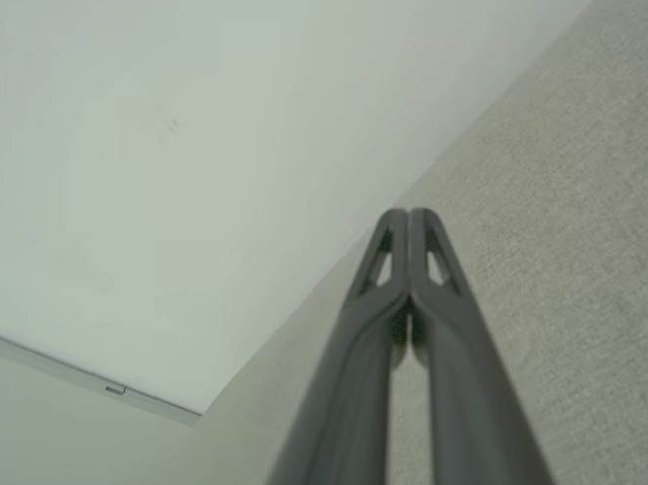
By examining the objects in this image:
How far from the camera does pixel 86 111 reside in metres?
0.73

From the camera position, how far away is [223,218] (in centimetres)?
81.5

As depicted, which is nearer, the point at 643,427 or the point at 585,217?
the point at 643,427

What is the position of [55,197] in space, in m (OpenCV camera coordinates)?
(-0.425, -0.077, 0.838)

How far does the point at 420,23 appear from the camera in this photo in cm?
56.9

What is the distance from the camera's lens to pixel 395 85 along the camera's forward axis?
0.62m

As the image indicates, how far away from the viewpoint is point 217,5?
0.60 metres

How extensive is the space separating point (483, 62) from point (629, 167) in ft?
1.39

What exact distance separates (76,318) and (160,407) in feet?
0.98

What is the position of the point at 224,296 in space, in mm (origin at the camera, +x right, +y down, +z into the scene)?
(-179, 95, 937)

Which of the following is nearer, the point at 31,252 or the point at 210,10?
the point at 210,10

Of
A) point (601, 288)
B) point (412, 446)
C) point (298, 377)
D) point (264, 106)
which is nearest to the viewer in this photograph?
point (601, 288)

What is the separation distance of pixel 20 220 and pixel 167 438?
1.844 feet

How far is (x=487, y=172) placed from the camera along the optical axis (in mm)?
346

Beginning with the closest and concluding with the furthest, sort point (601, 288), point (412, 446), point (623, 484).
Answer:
point (623, 484), point (601, 288), point (412, 446)

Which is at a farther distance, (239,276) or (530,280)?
(239,276)

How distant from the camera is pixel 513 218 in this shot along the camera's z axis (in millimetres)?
283

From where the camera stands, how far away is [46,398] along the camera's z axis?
1.08 meters

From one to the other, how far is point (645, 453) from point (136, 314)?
37.84 inches

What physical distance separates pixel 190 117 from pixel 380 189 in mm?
291

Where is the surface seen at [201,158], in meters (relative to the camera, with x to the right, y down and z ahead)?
(-0.181, -0.128, 0.748)

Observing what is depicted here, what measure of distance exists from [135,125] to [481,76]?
1.628 ft

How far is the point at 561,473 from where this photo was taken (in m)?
0.18
